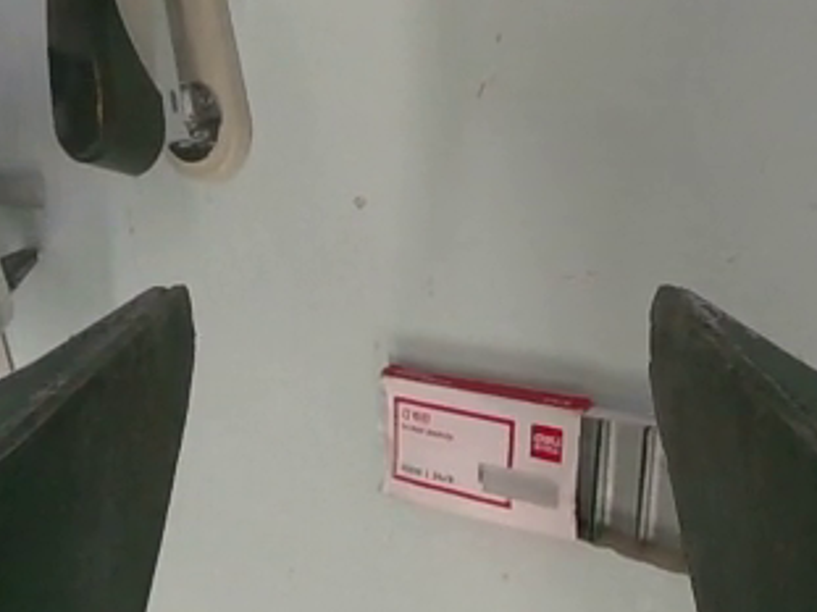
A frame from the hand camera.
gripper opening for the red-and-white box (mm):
41
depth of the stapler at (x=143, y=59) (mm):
319
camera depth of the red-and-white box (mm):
302
